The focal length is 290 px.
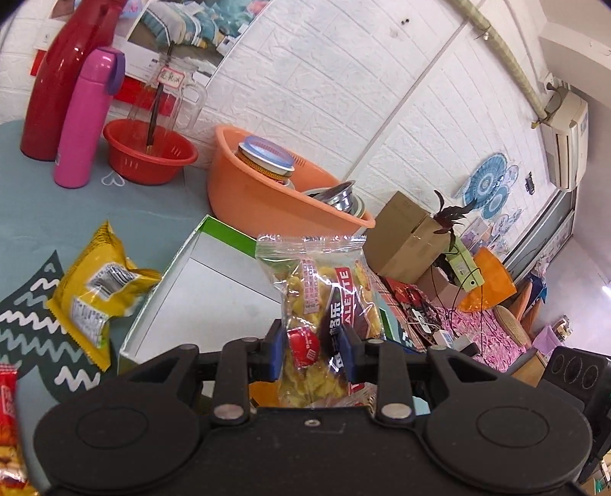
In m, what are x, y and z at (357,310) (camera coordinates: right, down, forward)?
(0.023, 0.026, 0.149)

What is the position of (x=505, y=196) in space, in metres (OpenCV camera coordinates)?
(1.001, -0.341, 1.209)

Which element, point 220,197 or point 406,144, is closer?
point 220,197

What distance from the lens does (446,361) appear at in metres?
0.088

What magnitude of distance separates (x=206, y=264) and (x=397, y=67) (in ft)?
2.090

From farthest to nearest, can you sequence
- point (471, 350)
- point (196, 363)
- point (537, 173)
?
point (537, 173) → point (471, 350) → point (196, 363)

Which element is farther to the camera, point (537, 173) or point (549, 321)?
point (549, 321)

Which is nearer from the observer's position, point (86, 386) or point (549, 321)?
point (86, 386)

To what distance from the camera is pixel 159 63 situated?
1.061ft

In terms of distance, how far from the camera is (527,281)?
7.550ft

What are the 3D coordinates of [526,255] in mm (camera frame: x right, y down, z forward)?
(1924, -58, 2049)

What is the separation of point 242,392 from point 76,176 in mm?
402

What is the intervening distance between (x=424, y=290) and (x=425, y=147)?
515 millimetres

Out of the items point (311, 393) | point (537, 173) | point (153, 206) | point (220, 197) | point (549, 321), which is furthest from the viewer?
point (549, 321)

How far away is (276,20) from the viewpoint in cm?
40.2

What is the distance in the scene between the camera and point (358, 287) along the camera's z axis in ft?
0.512

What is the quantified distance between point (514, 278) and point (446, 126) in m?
2.325

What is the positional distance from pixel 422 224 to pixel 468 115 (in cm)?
42.4

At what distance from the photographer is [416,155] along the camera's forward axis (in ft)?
2.620

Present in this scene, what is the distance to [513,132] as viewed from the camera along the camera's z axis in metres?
0.896

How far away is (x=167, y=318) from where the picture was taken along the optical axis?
255mm

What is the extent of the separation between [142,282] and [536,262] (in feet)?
10.636

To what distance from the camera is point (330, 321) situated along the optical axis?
0.141 metres
